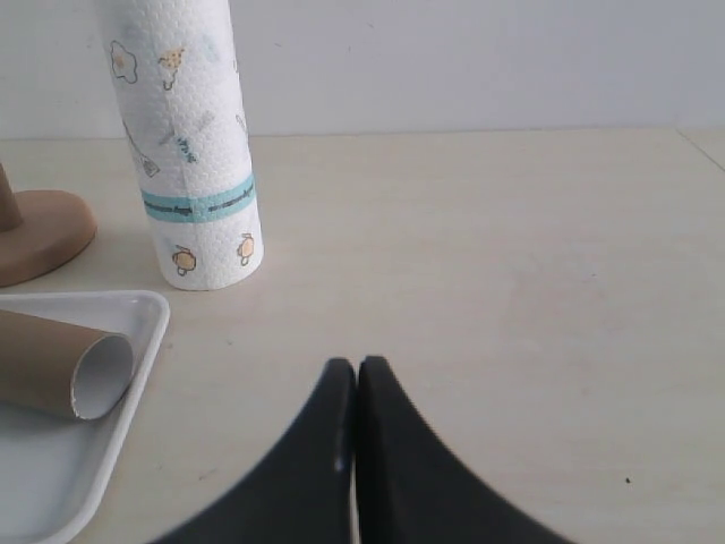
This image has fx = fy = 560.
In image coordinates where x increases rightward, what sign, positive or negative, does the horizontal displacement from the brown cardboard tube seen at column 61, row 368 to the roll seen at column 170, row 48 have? positive
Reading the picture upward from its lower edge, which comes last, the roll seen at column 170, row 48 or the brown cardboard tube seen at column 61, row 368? the roll
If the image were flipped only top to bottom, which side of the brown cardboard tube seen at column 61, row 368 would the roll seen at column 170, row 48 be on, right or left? right
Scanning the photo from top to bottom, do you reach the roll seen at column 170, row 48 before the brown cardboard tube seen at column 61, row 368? yes
